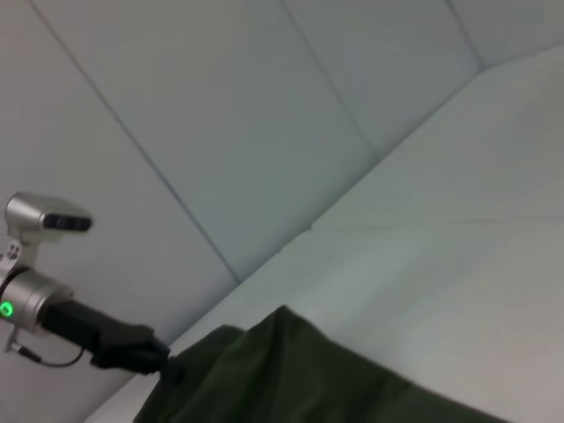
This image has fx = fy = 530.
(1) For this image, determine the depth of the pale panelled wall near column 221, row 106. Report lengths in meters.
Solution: 0.955 meters
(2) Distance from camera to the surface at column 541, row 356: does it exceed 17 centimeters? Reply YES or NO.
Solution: YES
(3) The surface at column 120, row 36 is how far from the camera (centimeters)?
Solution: 87.9 centimeters
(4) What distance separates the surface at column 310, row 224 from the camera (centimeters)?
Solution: 103.8 centimeters
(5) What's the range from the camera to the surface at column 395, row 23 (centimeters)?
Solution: 111.3 centimeters
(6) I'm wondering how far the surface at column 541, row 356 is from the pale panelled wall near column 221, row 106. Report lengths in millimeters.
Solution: 707 millimeters
